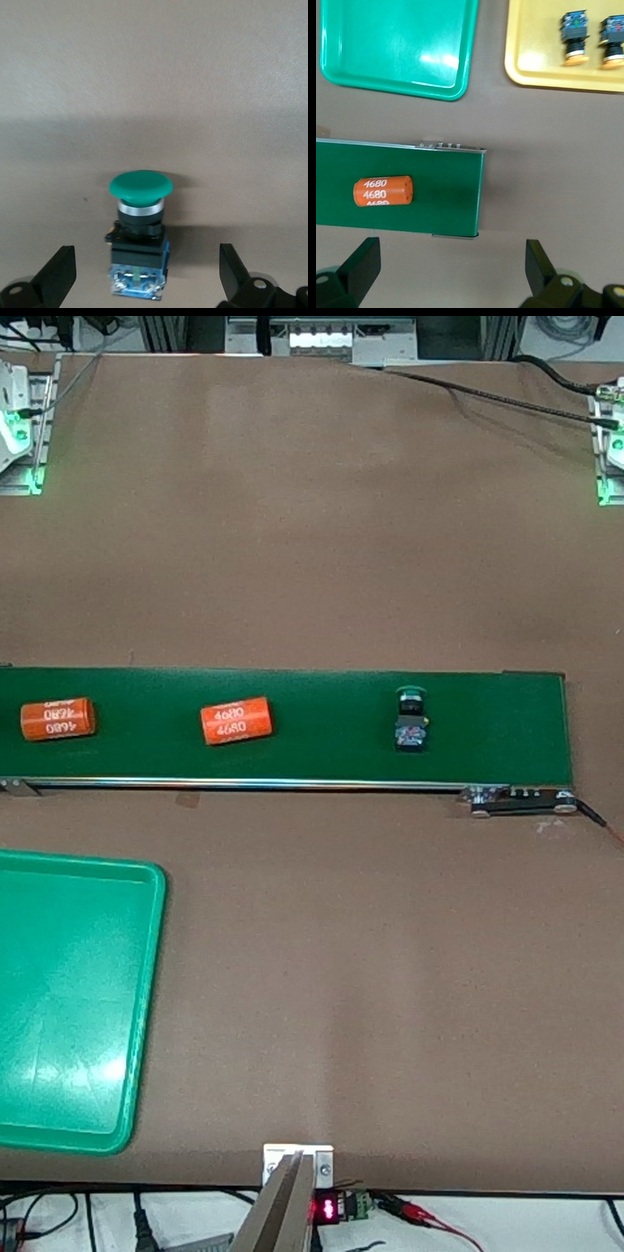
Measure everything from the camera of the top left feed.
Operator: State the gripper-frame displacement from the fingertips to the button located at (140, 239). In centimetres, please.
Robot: 0.5 centimeters left; 1.3 centimeters up; 1.0 centimeters back
